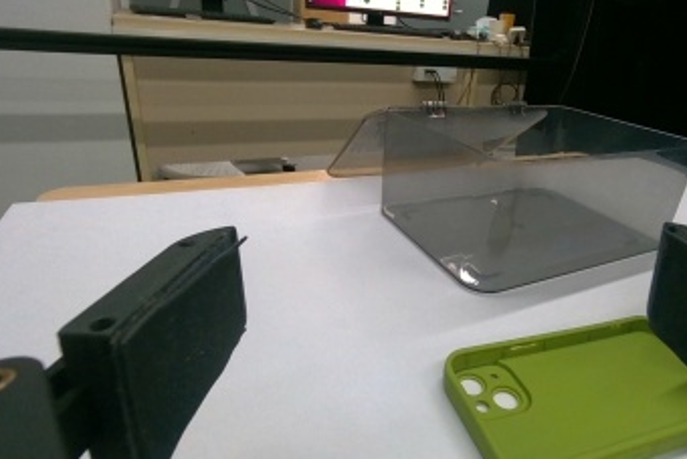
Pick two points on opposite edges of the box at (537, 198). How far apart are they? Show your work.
Real span ~ 25.8 cm
Endpoints: (382, 198), (679, 198)
Span in pixels = 679 - 382 = 297 px
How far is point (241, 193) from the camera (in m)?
0.439
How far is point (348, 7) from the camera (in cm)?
177.0
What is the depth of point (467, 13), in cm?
290.5
